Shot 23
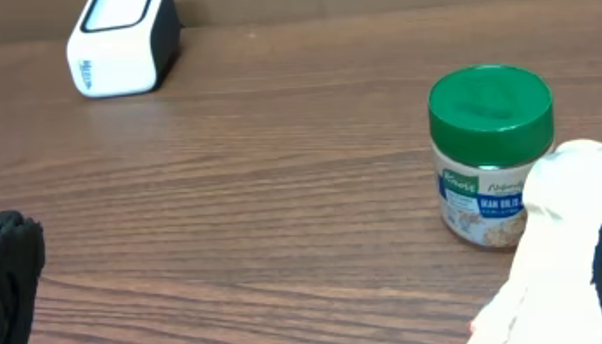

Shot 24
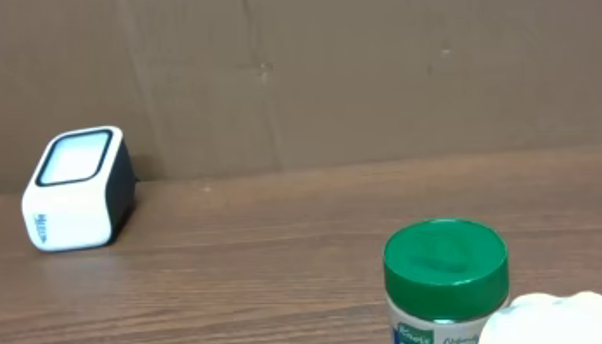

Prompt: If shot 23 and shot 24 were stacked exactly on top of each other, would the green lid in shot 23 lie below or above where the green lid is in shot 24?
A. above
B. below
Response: A

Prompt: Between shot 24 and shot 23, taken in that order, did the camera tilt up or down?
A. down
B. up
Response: A

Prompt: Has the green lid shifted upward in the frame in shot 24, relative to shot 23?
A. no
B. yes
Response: A

